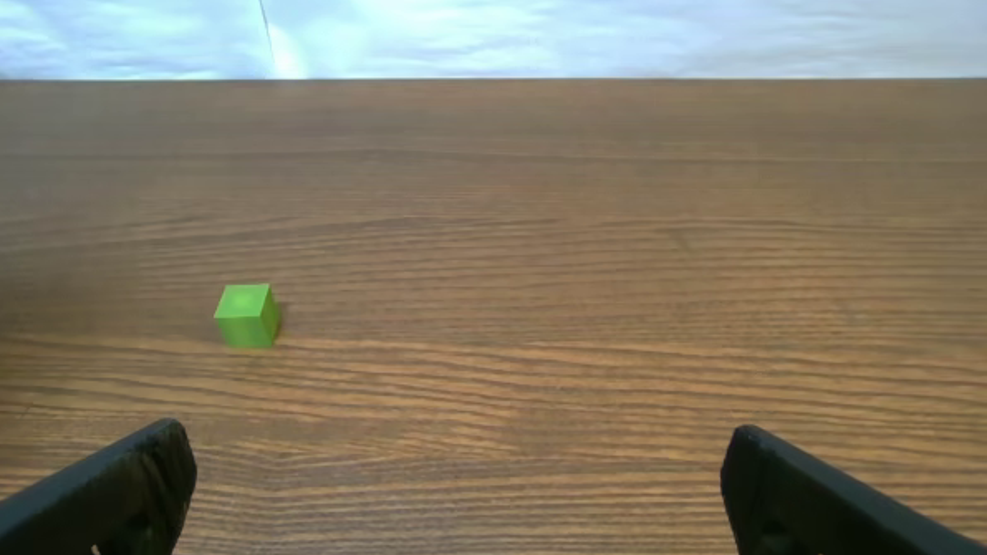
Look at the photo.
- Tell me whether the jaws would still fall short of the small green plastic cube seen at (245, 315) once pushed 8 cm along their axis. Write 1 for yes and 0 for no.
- 1
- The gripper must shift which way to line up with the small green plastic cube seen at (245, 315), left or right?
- It's left for the small green plastic cube seen at (245, 315).
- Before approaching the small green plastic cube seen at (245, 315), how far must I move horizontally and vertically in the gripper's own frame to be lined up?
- The alignment correction needed for the small green plastic cube seen at (245, 315) in the gripper frame is 12.2 cm left and 8.6 cm down.
